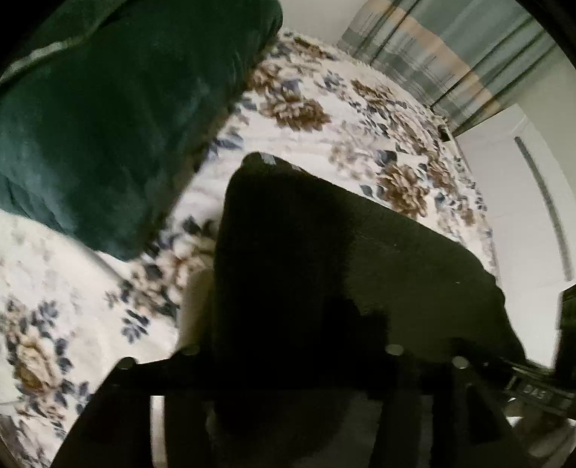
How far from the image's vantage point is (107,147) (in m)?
0.132

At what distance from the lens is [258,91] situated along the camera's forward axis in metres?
0.364

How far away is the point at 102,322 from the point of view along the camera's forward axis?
0.176 meters

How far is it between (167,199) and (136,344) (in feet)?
0.535

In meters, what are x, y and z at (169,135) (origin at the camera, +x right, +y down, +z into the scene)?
(-0.114, -0.096, 0.185)

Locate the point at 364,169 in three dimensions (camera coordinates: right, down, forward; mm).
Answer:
(140, -119, 393)

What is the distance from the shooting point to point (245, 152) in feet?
1.015

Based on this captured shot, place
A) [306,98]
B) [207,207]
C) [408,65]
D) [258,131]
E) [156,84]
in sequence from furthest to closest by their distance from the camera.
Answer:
[408,65] → [306,98] → [258,131] → [207,207] → [156,84]

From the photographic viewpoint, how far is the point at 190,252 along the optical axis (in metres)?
0.245

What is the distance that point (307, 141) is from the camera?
0.361 m

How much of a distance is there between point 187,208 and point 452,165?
796 mm

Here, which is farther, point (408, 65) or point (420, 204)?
point (408, 65)

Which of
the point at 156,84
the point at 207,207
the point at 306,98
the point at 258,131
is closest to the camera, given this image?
the point at 156,84

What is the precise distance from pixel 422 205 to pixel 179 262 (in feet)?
1.542

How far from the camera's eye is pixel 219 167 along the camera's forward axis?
0.952 feet

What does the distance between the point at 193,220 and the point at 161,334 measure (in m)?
0.137

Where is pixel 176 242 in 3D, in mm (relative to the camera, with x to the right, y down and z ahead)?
(-129, 9, 242)

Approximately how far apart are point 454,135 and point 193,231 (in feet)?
4.450

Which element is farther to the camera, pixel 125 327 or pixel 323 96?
pixel 323 96

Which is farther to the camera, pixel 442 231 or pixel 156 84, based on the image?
pixel 442 231

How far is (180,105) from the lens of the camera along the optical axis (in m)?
0.187

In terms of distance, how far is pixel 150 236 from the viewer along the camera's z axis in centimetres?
22.4

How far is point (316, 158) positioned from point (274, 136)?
77mm
